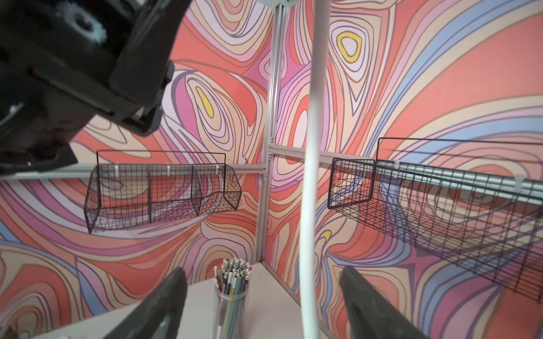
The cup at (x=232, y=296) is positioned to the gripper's left.
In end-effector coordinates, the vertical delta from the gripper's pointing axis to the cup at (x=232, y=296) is 33.9 centimetres down.
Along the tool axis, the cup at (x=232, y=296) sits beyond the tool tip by 19.9 centimetres.
